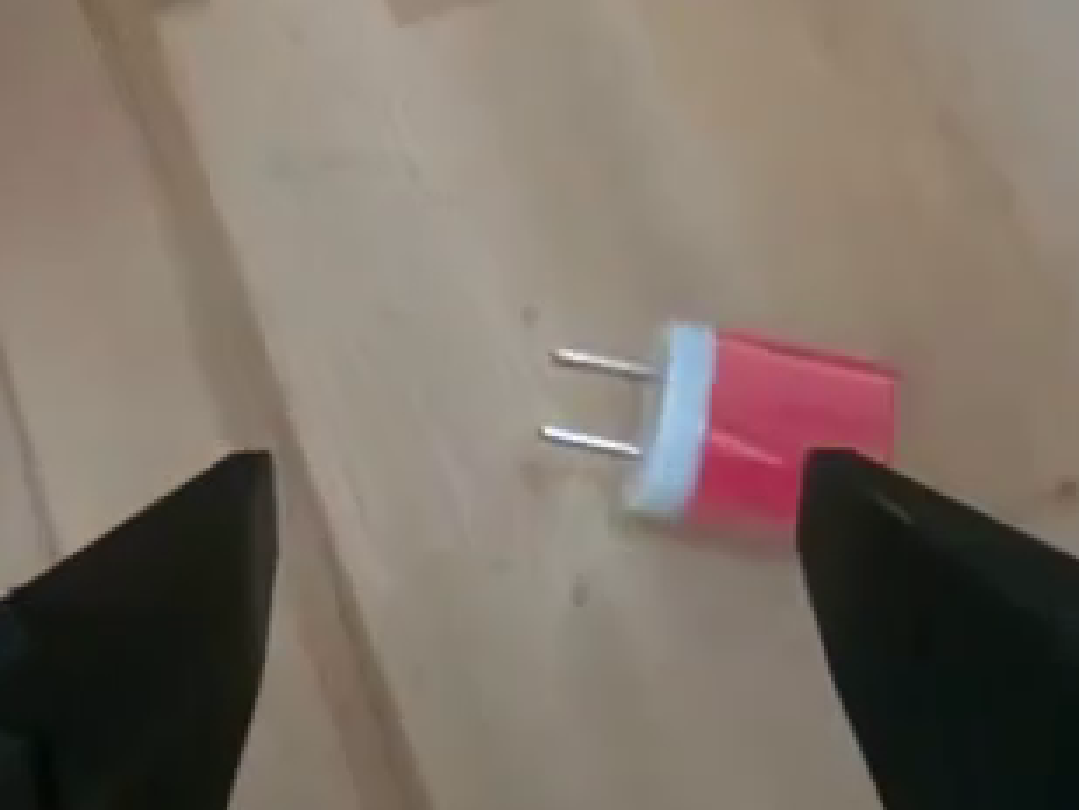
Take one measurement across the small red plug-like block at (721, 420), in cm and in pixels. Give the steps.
Real size ≈ 3.0 cm
Edge pixels: (707, 523), (734, 333)
Size in pixels = sqrt((734 - 707)^2 + (523 - 333)^2) = 192 px
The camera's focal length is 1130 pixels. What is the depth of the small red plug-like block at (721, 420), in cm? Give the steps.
Distance from the camera = focal length * real size / size in pixels = 1130 * 3.0 / 192 = 17.7 cm
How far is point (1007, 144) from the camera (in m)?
0.21
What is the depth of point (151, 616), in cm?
7.1
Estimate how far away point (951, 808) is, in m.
0.08
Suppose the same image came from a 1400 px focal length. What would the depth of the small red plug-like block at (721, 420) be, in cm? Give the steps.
Distance from the camera = focal length * real size / size in pixels = 1400 * 3.0 / 192 = 21.9 cm
